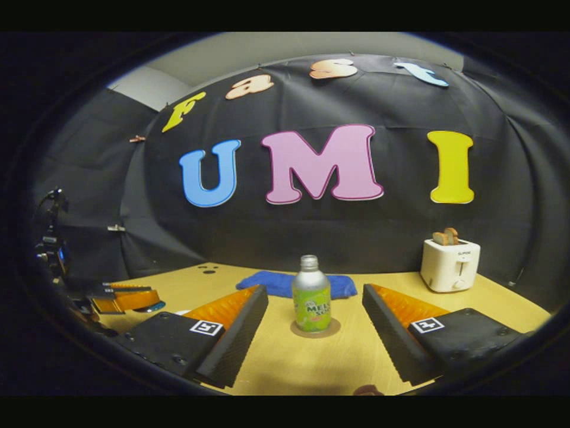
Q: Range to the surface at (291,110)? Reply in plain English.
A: The camera's distance to the surface at (291,110) comes out to 22.9 inches.
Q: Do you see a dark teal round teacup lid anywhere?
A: nope
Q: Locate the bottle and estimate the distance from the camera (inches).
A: (311,294), 11.0 inches
